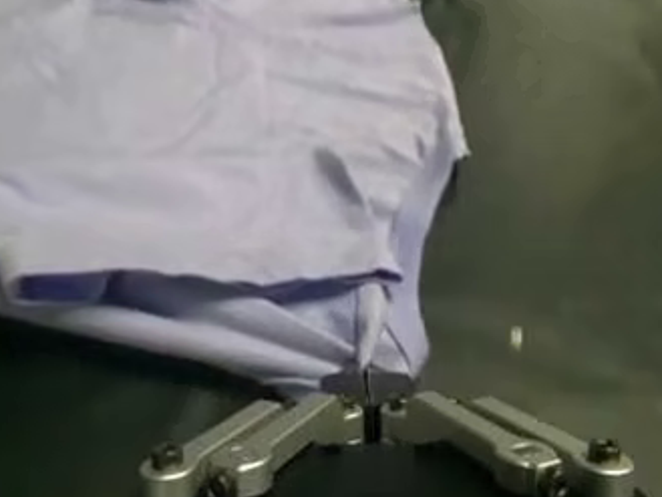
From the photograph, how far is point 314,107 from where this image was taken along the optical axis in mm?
354

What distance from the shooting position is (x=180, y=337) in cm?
24.7

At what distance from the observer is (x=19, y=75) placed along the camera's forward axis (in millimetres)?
360

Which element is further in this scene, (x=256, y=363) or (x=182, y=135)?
(x=182, y=135)

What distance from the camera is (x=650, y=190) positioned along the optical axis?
0.33 metres

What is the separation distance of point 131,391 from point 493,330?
142mm

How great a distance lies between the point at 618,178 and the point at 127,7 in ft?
1.02

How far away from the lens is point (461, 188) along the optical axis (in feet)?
1.07

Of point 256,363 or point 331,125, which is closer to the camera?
point 256,363

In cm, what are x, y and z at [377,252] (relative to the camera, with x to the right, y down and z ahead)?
(1.9, 0.1, 27.2)

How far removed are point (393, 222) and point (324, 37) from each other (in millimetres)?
167

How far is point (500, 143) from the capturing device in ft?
1.16

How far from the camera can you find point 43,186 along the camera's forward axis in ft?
0.96

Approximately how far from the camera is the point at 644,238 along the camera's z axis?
1.015 feet

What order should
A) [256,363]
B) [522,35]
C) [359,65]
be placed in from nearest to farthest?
[256,363], [359,65], [522,35]

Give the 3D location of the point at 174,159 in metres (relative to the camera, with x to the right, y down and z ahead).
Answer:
(-0.074, -0.042, 0.313)

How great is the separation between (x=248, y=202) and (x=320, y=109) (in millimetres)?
84
